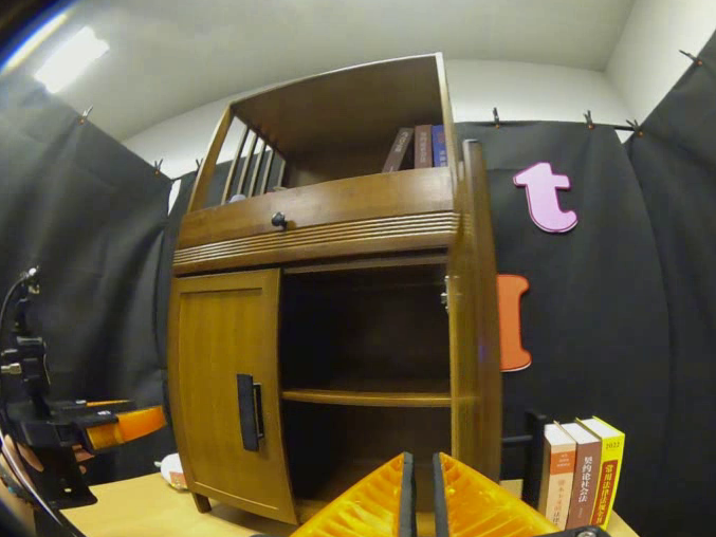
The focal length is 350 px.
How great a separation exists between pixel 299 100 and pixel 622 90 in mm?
1973

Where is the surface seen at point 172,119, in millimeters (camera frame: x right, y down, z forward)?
(-1873, -1650, 2638)

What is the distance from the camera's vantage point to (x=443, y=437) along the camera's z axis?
0.72 m

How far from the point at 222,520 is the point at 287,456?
334 millimetres

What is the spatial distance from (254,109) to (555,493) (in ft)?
4.09

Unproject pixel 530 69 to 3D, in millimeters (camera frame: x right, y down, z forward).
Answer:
(1054, -1567, 1672)

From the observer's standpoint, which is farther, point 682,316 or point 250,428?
point 682,316

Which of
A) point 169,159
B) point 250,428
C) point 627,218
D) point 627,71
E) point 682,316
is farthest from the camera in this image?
point 169,159

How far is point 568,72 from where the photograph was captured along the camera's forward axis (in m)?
1.58

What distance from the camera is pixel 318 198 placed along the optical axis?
580 millimetres

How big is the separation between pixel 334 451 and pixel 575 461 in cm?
64.3

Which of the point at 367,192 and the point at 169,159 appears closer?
the point at 367,192

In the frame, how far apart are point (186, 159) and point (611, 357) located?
2.87 m

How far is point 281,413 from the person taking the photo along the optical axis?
1.652 ft

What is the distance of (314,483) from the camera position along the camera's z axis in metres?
0.62

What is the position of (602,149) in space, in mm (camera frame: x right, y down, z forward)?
(859, -527, 925)

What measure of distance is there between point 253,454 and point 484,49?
8.421 ft

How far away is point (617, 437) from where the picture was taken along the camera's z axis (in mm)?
336

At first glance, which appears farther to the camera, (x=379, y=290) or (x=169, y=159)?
(x=169, y=159)

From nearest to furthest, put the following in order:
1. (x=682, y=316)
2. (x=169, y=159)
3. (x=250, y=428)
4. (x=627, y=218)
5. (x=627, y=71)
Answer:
(x=250, y=428) → (x=682, y=316) → (x=627, y=218) → (x=627, y=71) → (x=169, y=159)

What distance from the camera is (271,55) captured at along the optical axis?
1.95m

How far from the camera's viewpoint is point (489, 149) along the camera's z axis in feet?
3.51

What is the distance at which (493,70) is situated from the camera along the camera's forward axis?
175.2 centimetres
